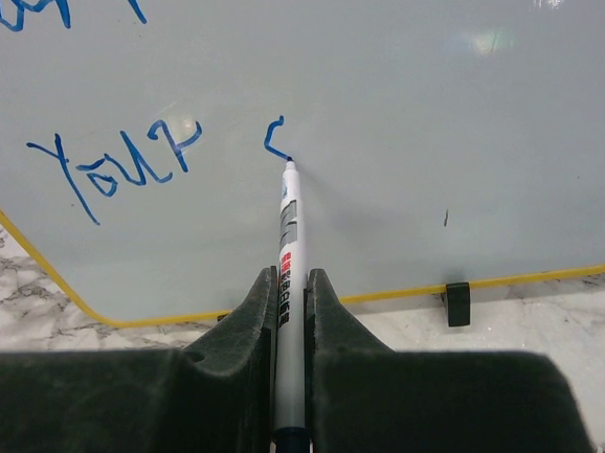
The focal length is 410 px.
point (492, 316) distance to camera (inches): 10
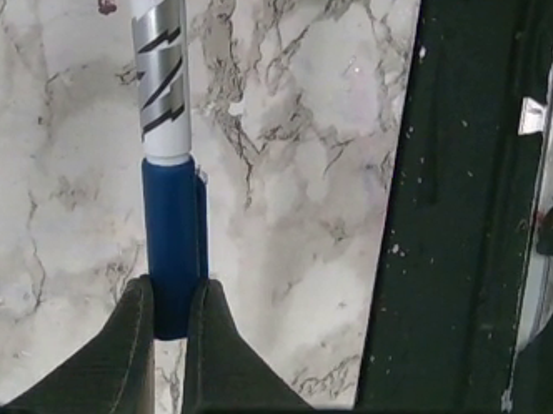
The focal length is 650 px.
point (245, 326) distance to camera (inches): 11
